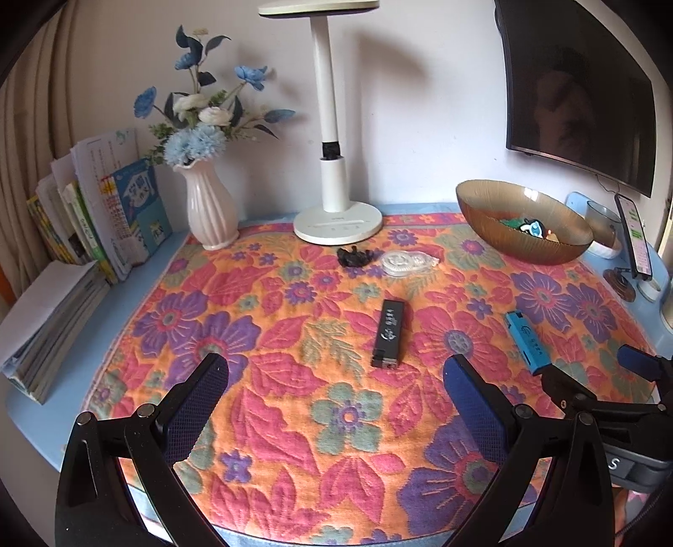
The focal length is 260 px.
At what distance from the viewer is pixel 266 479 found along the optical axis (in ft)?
0.465

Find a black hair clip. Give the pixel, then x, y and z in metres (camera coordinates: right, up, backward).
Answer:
[353,257], at (0.028, 0.032, -0.346)

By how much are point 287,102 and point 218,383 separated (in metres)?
0.510

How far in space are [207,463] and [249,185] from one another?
51.6 centimetres

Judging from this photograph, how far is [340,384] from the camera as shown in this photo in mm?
210

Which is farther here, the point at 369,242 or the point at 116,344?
the point at 369,242

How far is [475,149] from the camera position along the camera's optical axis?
0.473 m

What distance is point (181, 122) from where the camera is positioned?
330mm

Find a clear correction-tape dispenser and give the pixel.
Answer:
(406, 262)

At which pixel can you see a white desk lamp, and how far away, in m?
[337,219], 0.445 m

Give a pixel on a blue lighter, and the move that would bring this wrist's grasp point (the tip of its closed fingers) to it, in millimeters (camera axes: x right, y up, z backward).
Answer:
[527, 343], offset (194, -28, -68)

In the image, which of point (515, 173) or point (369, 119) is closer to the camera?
point (369, 119)

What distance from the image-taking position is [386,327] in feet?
0.796

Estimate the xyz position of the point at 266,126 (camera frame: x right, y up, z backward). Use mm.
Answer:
(-134, 311, -442)

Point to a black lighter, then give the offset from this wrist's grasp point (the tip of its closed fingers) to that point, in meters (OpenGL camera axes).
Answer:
(388,333), offset (0.052, -0.015, -0.105)

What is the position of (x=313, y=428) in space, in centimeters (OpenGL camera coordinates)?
(-1.6, -11.5, -17.8)

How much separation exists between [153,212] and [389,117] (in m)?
0.562

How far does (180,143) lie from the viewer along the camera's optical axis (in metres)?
0.306

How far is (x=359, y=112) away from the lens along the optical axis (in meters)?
0.437

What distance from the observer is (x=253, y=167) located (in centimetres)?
49.3

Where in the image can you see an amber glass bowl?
(496, 211)

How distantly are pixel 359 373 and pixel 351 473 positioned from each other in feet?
0.296

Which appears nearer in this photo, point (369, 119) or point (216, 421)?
point (216, 421)
